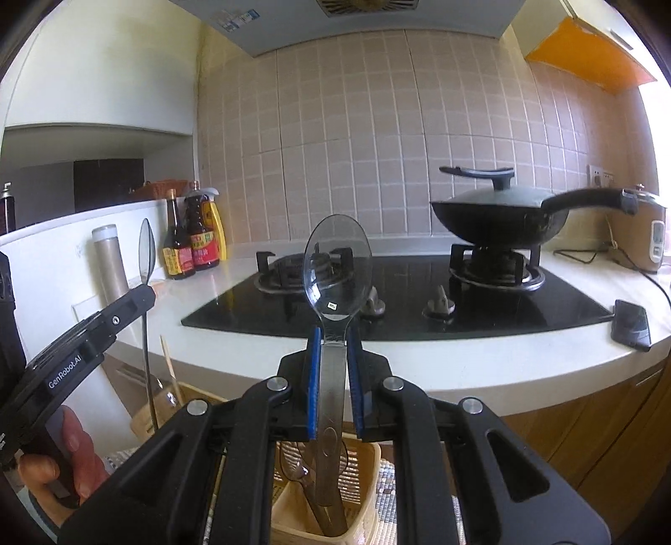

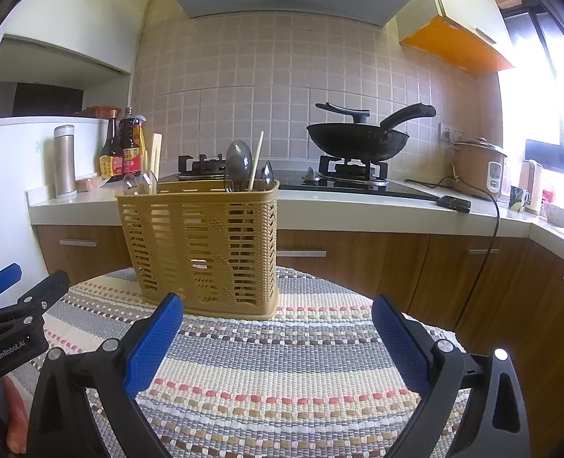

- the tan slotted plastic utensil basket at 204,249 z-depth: 0.222 metres
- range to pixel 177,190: 0.276 metres
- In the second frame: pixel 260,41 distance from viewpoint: 0.743 metres
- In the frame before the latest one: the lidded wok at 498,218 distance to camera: 0.343 metres
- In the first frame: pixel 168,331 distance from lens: 0.356 metres
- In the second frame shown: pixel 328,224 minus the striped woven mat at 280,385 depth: 0.205 metres
